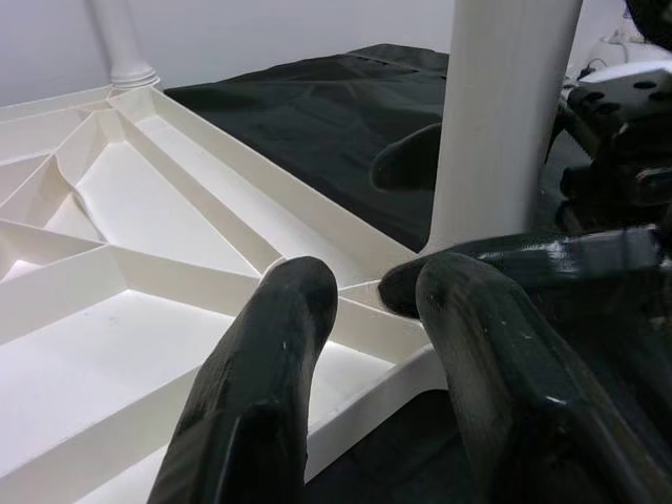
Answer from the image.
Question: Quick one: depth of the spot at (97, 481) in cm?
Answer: roughly 13.9 cm

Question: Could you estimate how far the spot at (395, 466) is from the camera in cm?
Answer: roughly 14.4 cm

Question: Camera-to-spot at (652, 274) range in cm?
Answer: roughly 10.6 cm

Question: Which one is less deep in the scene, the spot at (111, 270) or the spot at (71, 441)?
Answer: the spot at (71, 441)

